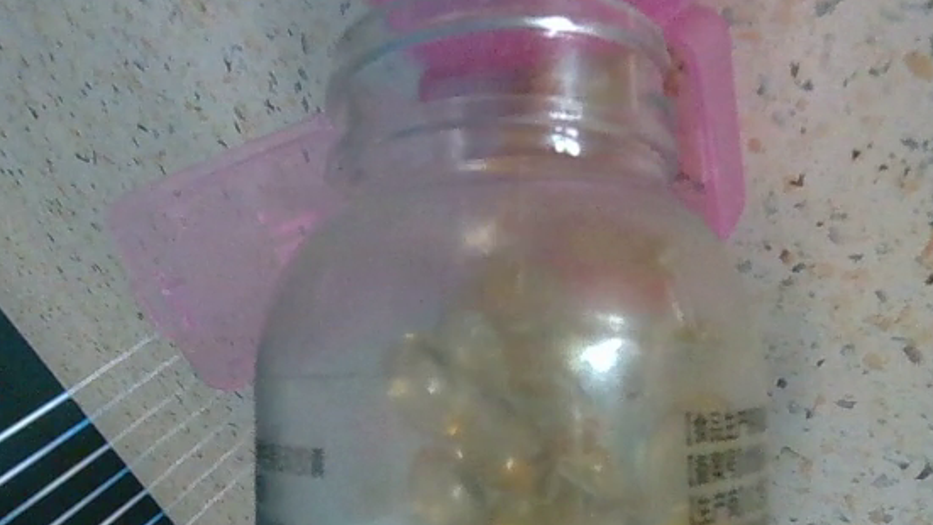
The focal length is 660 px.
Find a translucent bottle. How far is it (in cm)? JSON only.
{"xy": [512, 386], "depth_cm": 5.1}
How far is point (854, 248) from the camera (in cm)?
8.9
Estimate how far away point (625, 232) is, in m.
0.057
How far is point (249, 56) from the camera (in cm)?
12.7
